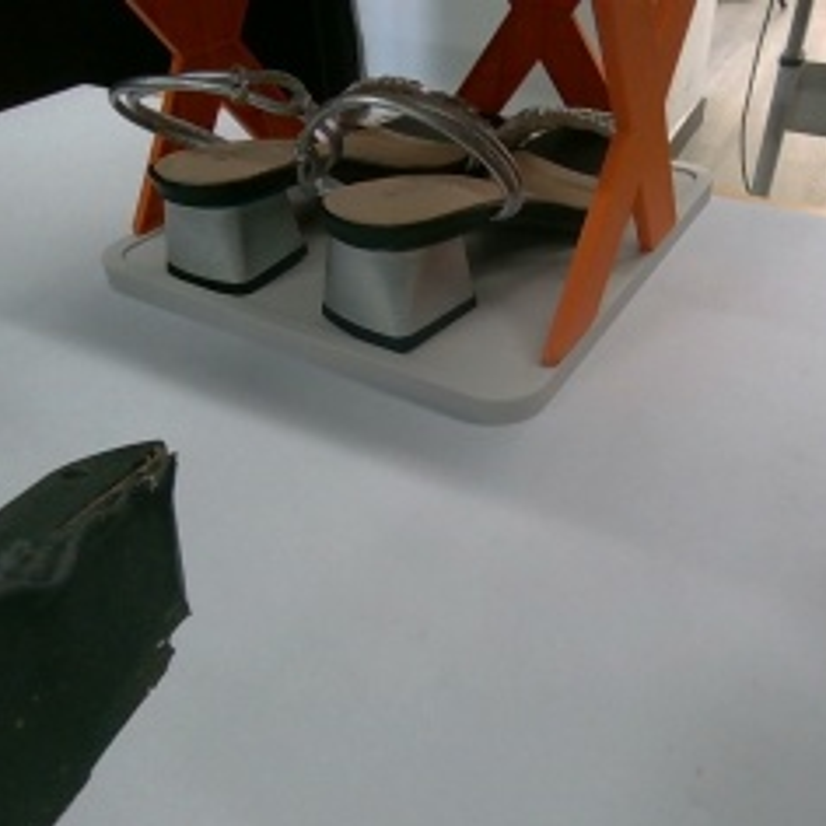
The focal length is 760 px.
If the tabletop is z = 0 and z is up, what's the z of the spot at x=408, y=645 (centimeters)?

Approx. 0.0 cm.

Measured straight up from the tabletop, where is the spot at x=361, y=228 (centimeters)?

Approx. 6.1 cm.

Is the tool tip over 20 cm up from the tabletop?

Nope.

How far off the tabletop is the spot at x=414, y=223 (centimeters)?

Approx. 6.2 cm.

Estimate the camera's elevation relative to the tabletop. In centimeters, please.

Approx. 19.2 cm.

